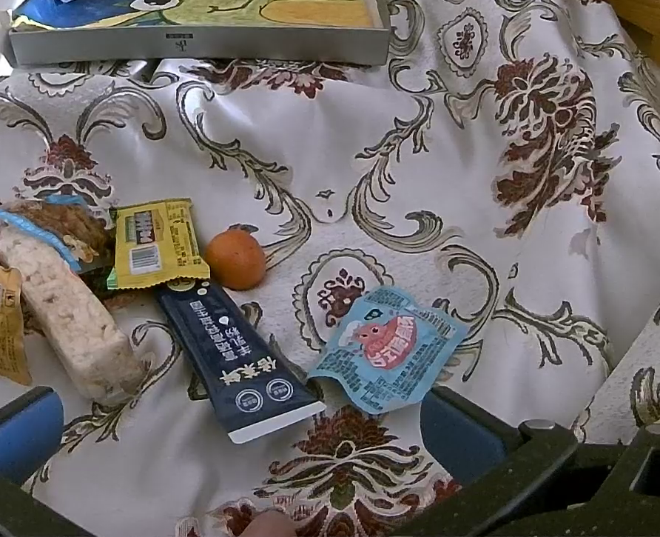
the surface at x=129, y=364 to the surface at x=137, y=38 dist (cm) = 31.7
the surface at x=522, y=376 depth value (cm) = 24.6
the surface at x=382, y=460 z distance from camera (cm) = 23.7
distance the surface at x=311, y=72 to the surface at x=382, y=460 (cm) = 32.6
